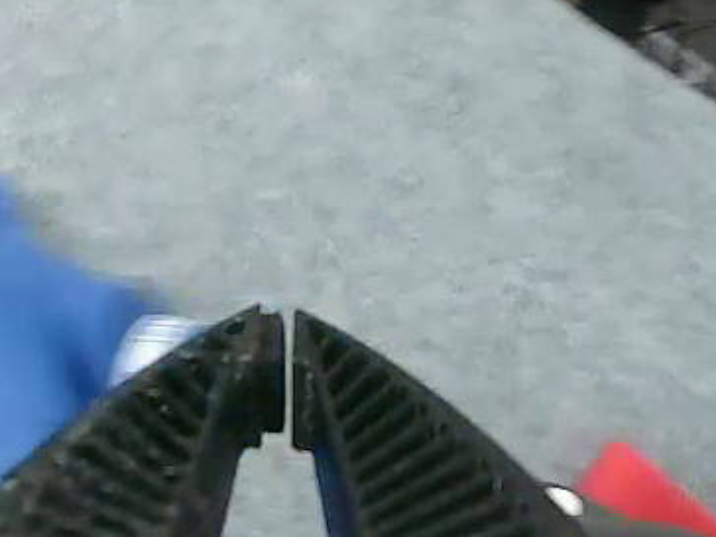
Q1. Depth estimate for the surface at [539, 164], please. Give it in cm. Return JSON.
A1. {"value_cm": 38.1}

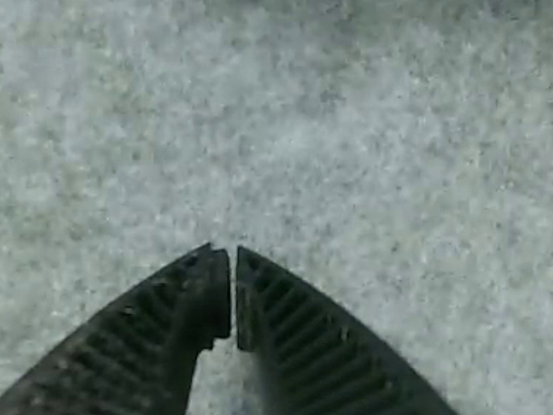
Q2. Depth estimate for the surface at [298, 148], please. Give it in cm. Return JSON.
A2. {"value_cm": 13.6}

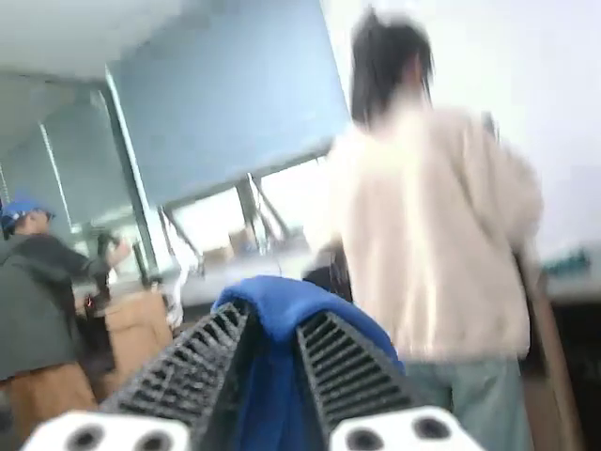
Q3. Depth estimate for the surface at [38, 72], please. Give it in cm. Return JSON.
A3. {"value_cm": 309.6}

